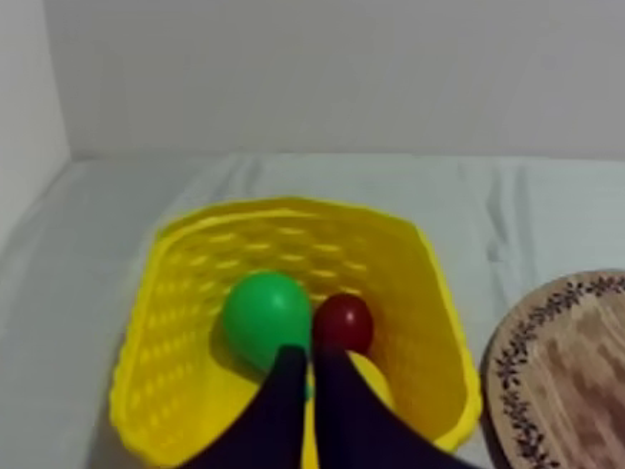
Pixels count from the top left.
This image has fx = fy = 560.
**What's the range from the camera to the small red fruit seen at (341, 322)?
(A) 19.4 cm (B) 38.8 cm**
(B)

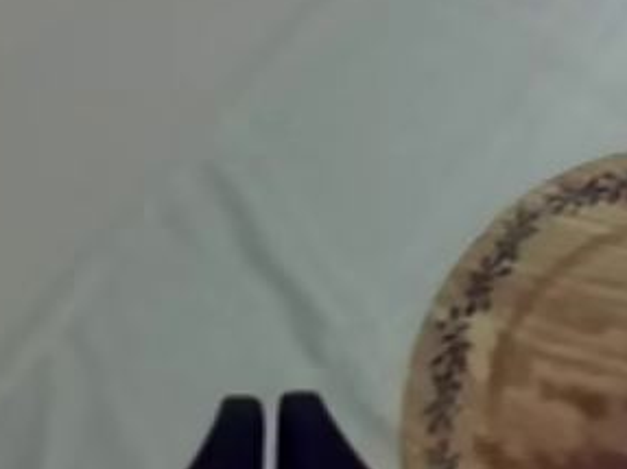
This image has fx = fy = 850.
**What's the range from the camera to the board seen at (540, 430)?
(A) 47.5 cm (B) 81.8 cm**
(A)

